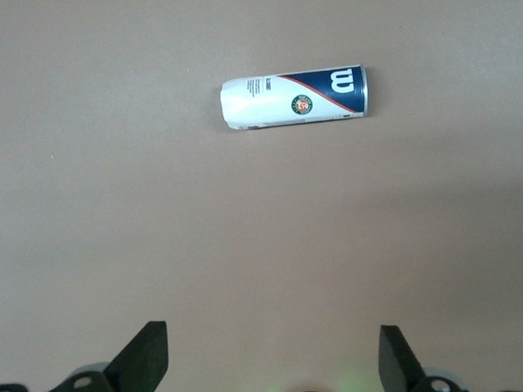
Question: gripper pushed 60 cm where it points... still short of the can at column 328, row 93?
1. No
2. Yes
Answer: 1

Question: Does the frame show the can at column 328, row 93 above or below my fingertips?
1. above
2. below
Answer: 1

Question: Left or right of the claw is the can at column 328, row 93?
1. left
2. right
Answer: 2

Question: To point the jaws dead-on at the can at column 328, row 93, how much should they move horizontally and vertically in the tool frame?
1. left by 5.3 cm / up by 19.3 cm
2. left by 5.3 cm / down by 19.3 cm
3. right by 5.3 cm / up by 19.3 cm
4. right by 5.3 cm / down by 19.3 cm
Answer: 3

